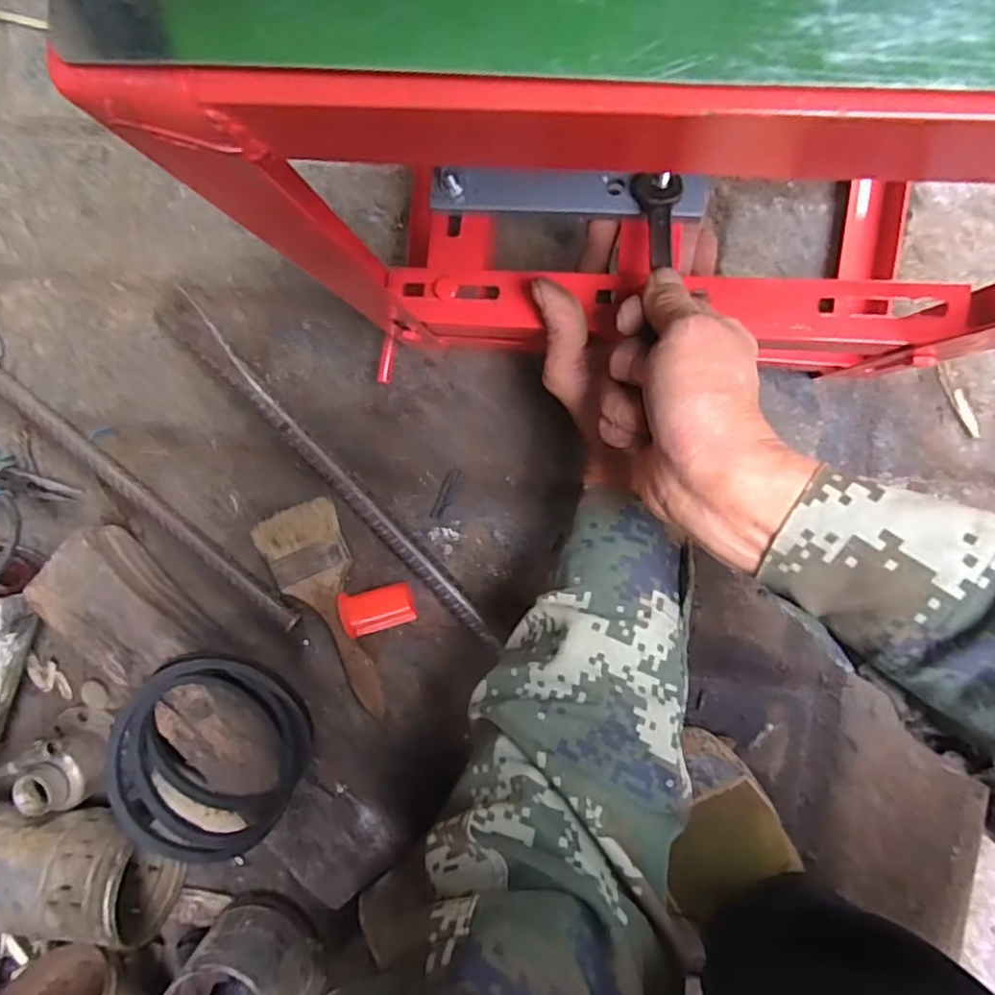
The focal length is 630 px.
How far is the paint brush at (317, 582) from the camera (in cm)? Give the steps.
Edge pixels: (308, 501), (376, 717)
Real span parallel to the image plane ≈ 19.0 cm
Apparent span = √((376 − 308)² + (717 − 501)²) = 226 px
Depth = focal length × real span / apparent span = 630 × 19.0 / 226 = 53.0 cm
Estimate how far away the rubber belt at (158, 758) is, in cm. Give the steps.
Edge pixels: (206, 652), (206, 863)
Real span parallel to the image plane ≈ 16.0 cm
Apparent span = 863 − 652 = 211 px
Depth = focal length × real span / apparent span = 630 × 16.0 / 211 = 47.8 cm
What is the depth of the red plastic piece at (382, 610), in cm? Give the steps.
Edge pixels: (339, 617), (415, 602)
Real span parallel to the image plane ≈ 6.4 cm
Apparent span = √((415 − 339)² + (617 − 602)²) = 77 px
Depth = focal length × real span / apparent span = 630 × 6.4 / 77 = 52.4 cm
